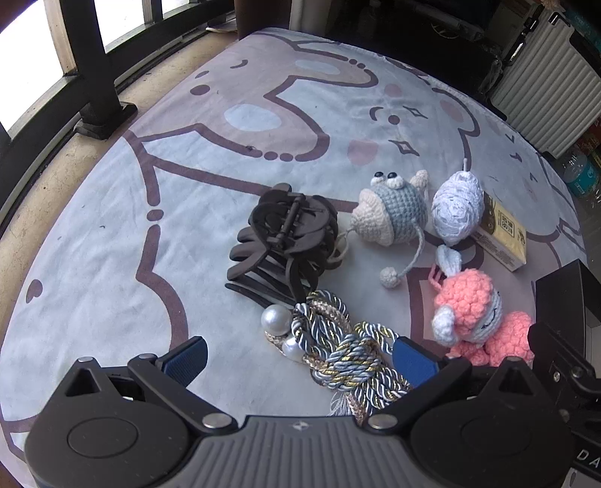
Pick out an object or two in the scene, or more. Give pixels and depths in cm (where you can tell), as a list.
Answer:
- yellow tissue pack [502,237]: 21.9 cm
- grey crochet toy [394,211]: 18.3 cm
- black open box [563,296]
- cartoon-print cloth [112,262]: 18.5 cm
- pink doll [473,311]: 16.0 cm

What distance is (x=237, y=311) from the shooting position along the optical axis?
185mm

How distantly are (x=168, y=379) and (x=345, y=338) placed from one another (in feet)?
0.35

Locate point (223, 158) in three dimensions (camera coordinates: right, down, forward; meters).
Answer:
(-0.069, -0.104, 0.233)

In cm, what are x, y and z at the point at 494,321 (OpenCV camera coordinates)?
(13.8, 3.4, 16.1)

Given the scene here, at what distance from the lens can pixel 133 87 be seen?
34.8 cm

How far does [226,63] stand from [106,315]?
357mm

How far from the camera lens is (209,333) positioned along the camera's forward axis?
17.7 centimetres

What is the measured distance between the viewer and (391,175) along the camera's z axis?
0.608 feet

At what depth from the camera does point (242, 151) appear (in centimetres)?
23.9

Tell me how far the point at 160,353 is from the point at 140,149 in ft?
0.67

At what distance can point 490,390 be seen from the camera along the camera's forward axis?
6.4 cm

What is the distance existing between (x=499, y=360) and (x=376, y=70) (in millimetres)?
422

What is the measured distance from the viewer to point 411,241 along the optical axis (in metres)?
0.23

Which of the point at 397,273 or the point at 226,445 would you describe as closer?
the point at 226,445

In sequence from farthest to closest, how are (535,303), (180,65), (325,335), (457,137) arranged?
(180,65) > (457,137) > (535,303) > (325,335)

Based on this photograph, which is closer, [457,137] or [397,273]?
[397,273]

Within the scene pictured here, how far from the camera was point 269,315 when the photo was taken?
0.523 ft
